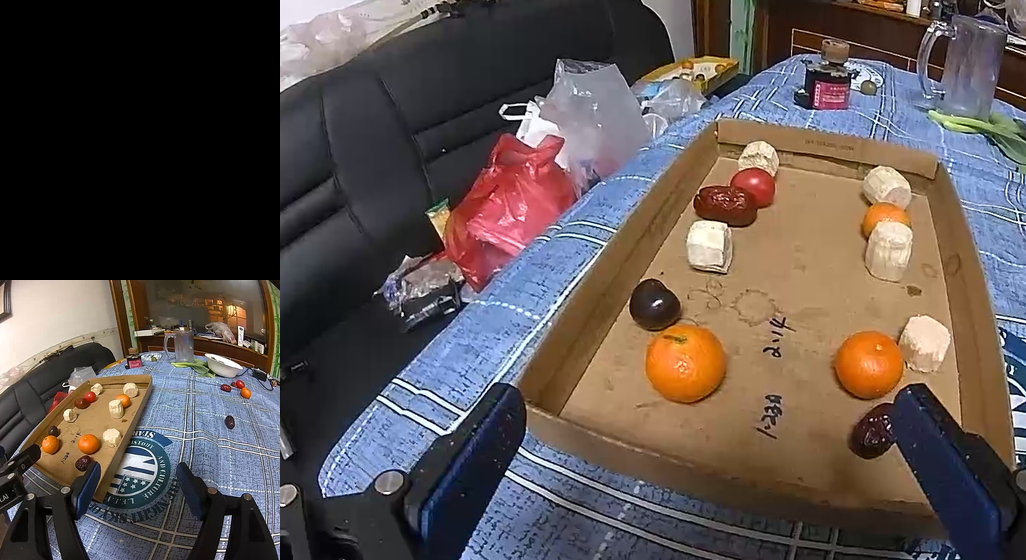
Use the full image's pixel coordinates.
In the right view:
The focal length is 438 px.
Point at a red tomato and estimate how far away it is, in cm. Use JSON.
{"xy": [754, 186], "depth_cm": 30.8}
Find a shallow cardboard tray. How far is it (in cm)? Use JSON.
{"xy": [598, 278], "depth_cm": 22.0}
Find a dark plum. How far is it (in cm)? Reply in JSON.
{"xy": [653, 304], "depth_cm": 22.1}
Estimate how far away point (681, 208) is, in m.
0.318
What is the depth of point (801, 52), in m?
1.201
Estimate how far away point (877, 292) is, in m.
0.254
